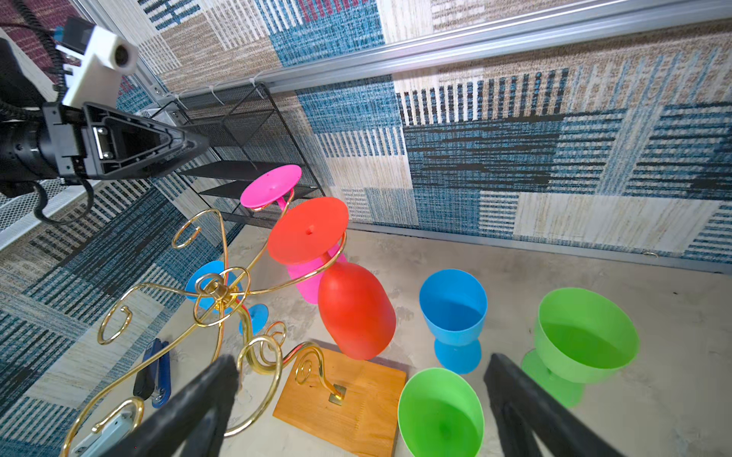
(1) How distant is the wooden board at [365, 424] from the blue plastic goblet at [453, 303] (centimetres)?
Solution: 22
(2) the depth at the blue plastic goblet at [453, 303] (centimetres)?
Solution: 40
